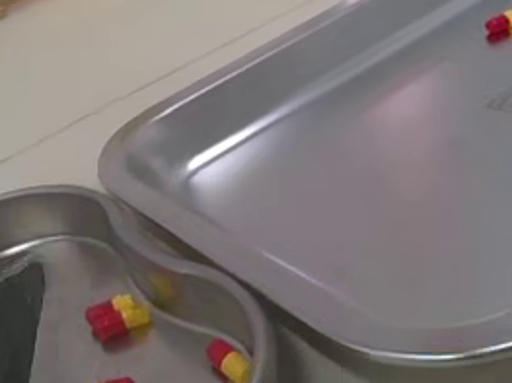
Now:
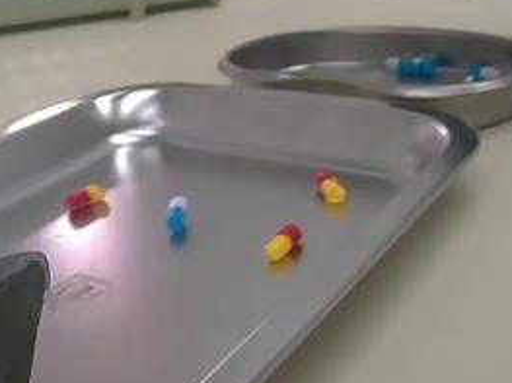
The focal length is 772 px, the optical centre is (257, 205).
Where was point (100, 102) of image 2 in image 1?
out of view
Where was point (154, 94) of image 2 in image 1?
out of view
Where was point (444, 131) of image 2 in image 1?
out of view
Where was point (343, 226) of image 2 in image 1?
out of view
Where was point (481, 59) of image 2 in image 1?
out of view
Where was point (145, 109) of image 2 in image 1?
out of view
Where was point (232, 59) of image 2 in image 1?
out of view
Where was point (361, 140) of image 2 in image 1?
out of view
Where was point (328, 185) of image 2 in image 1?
out of view
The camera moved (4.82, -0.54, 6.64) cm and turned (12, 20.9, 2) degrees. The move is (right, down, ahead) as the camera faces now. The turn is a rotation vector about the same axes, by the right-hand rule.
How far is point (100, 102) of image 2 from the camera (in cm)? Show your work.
Match in image 1: out of view, so can't triangulate
Depth by eye ≈ 40.1 cm
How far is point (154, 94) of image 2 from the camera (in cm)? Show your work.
Match in image 1: out of view, so can't triangulate
Depth by eye ≈ 39.9 cm
